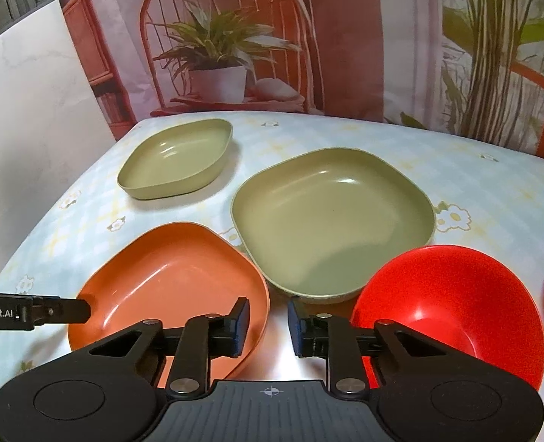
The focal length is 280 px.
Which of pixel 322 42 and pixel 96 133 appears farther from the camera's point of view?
pixel 96 133

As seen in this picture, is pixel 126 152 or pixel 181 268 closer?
pixel 181 268

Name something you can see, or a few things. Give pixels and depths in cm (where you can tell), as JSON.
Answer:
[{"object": "larger green plate", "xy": [331, 218], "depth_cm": 23.5}, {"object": "backdrop", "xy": [319, 48], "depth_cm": 41.0}, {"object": "white wall", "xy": [28, 105]}, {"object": "small green plate", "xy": [176, 160], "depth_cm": 36.5}, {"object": "red bowl", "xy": [448, 305], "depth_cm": 14.8}]

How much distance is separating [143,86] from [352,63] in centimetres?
53.3

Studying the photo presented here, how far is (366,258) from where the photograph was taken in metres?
0.202

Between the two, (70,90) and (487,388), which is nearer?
(487,388)

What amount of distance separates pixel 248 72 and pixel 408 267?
49.4 cm

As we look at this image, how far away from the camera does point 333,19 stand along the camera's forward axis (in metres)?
0.359

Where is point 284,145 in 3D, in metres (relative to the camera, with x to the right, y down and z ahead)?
(0.016, -0.095, 0.349)

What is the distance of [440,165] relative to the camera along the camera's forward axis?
28.0 cm

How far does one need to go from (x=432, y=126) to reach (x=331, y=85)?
18.9 cm

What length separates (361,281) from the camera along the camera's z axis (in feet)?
0.620

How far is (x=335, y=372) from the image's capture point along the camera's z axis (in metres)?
0.060

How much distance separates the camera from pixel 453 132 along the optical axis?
15.45 inches

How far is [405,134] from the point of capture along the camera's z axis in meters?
0.338

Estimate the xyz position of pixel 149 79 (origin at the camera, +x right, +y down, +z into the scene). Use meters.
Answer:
(-0.309, -0.366, 0.608)

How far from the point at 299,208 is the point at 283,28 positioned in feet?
1.177

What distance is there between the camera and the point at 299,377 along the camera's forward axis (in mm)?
156
